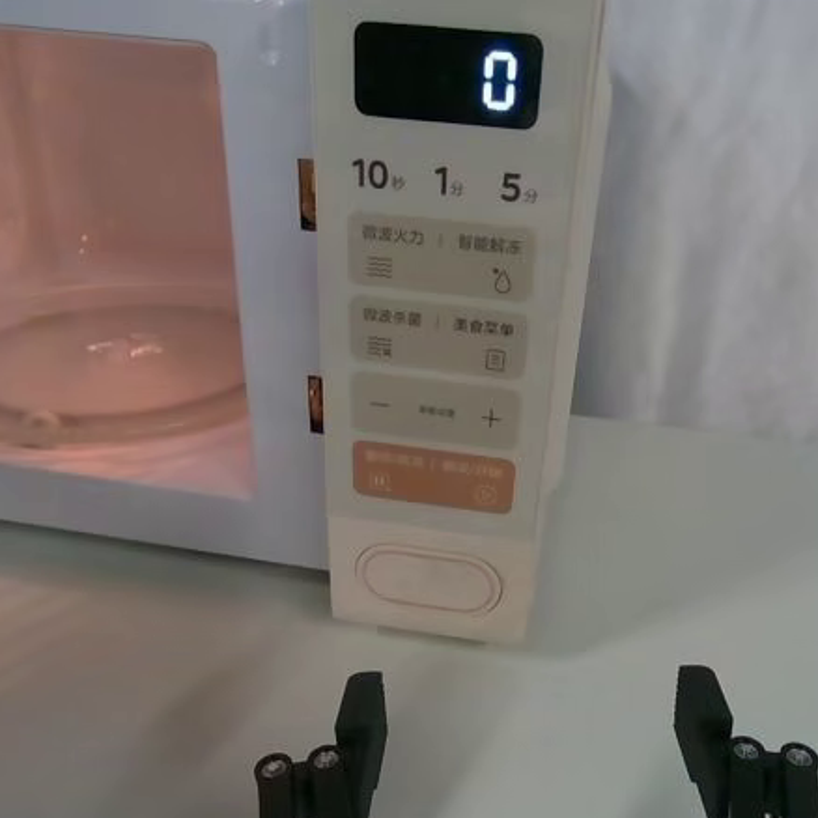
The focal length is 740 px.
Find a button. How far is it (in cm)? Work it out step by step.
Position in the image: (415, 578)
Edge pixels: (358, 569), (502, 590)
Size in pixels = √((502 - 358)² + (590 - 569)²) = 146 px
Physical size ≈ 5.6 cm
Distance = focal length × physical size / size in pixels = 740 × 5.6 / 146 = 28.4 cm
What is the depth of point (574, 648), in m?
0.315
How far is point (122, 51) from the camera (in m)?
0.487
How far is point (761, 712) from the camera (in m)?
0.292
